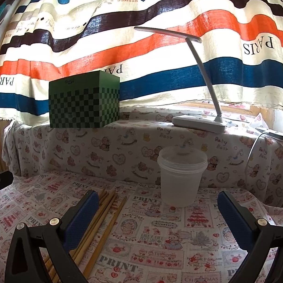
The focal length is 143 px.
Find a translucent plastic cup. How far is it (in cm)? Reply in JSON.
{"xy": [180, 176], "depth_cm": 24.0}
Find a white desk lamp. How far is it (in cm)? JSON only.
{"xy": [199, 123], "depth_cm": 30.7}
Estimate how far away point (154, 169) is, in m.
0.342
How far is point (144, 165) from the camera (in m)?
0.343
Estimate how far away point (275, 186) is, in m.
0.322
